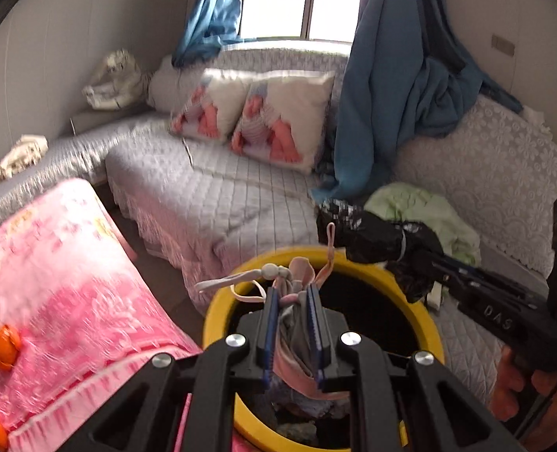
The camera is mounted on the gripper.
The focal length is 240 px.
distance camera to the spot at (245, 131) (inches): 35
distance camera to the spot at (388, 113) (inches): 26
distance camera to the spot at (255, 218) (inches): 22
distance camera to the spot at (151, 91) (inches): 62
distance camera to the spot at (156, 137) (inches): 40
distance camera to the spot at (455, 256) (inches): 18
